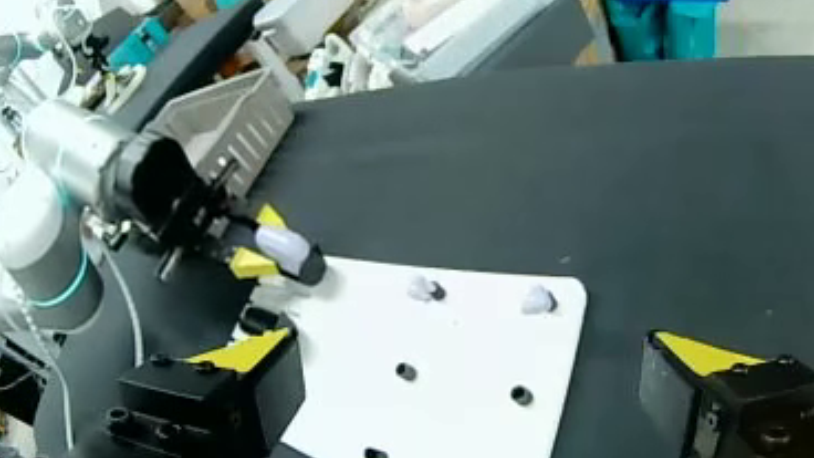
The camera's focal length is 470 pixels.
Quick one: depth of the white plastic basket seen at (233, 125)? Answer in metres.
~0.507 meters
